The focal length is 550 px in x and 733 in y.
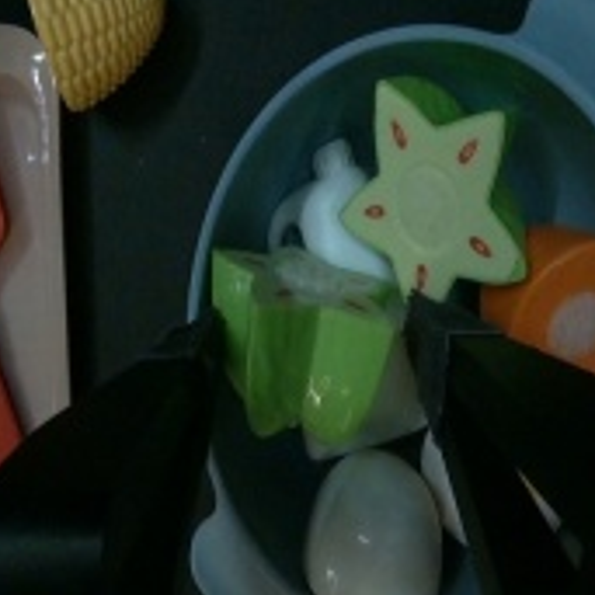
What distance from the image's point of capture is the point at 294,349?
0.131m

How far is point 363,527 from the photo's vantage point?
14.0 centimetres

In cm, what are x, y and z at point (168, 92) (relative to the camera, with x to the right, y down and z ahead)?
(-4.4, -5.3, 18.5)

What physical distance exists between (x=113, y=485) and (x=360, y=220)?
8.7cm

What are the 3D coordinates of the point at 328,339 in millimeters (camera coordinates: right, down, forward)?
(8, 7, 133)

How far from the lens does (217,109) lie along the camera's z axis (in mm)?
184

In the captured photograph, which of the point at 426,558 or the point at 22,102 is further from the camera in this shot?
the point at 22,102

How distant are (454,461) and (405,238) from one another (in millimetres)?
43

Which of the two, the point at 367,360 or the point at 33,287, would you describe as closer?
the point at 367,360

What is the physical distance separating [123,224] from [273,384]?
8.9 cm

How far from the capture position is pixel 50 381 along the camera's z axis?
0.640 feet

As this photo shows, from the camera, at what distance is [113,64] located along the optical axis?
0.549 feet

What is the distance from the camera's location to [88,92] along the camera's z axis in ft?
0.551

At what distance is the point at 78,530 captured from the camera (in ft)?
0.234

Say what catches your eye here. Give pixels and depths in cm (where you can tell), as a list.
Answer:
- blue-grey bowl (593, 64)
- white egg (370, 534): 13.9 cm
- starfruit (433, 186): 13.8 cm
- orange slice (579, 300)

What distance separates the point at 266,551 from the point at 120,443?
0.251ft

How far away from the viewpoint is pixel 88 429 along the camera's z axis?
0.088 meters
